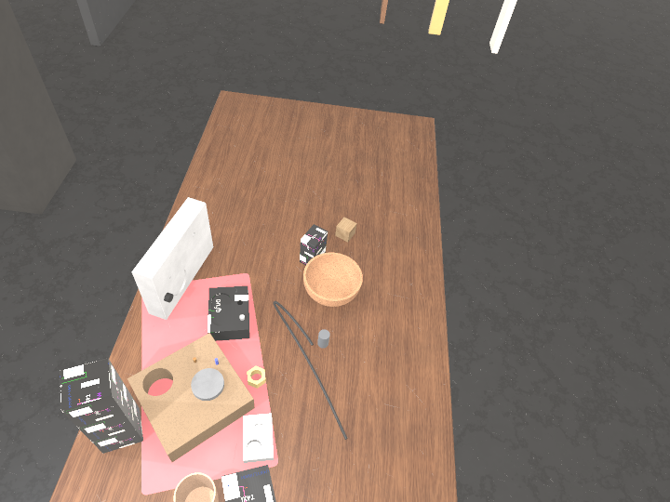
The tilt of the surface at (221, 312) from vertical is 90 deg.
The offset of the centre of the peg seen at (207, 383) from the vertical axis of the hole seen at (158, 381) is 86 mm.
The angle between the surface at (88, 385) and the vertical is 90 deg.
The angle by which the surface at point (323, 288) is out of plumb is 89 deg.
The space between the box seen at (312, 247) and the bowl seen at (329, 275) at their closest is 8 mm.
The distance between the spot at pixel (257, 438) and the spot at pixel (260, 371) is 120 mm.
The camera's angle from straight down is 39 deg.
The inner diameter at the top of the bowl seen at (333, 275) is 111 mm.
